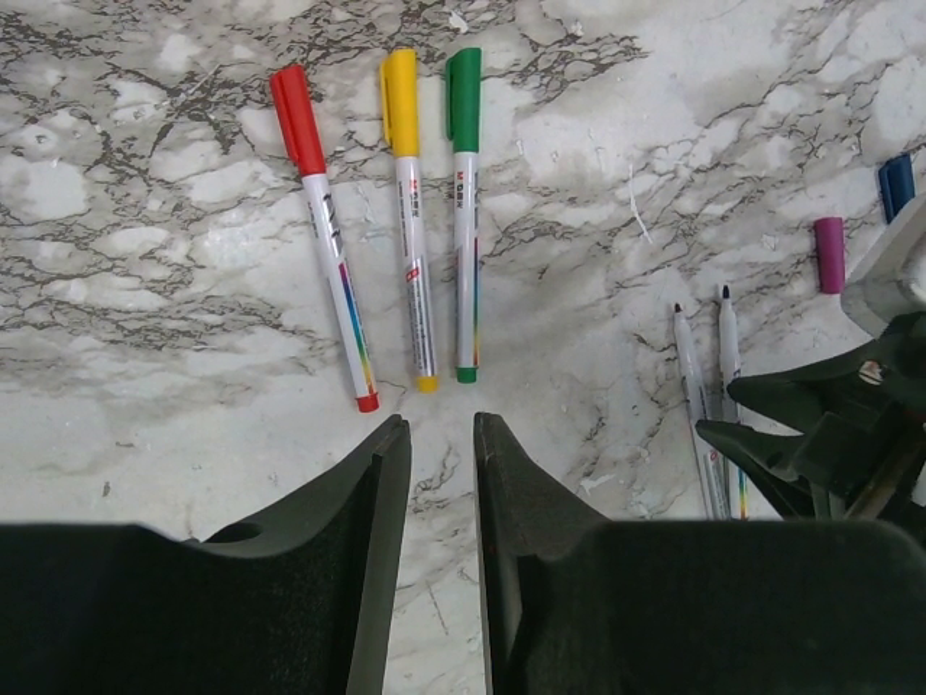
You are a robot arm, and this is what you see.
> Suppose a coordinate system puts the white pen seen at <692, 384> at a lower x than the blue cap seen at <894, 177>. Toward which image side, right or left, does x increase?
Right
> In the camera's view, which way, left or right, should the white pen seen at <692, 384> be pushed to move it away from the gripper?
Right
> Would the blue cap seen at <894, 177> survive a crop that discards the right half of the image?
No
